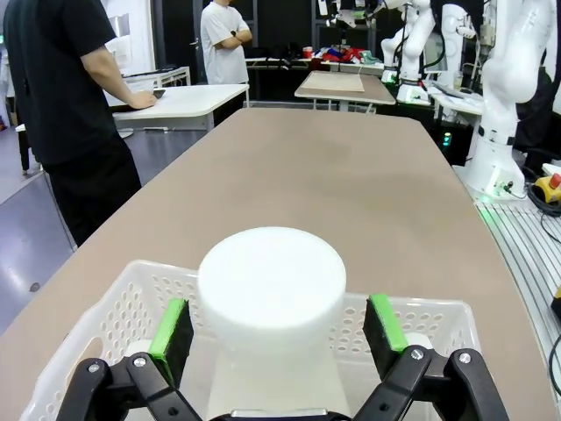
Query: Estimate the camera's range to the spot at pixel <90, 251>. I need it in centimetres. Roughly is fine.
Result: It's about 39 centimetres away.
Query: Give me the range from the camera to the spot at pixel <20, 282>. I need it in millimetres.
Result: About 1524 millimetres.
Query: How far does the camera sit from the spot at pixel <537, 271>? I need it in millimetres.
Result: That's 518 millimetres.
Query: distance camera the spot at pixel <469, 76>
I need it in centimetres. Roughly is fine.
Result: Estimated at 359 centimetres.
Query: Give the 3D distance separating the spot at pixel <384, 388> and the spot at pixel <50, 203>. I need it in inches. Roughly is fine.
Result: Best guess: 124 inches.
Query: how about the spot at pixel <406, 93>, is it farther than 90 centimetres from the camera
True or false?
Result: True
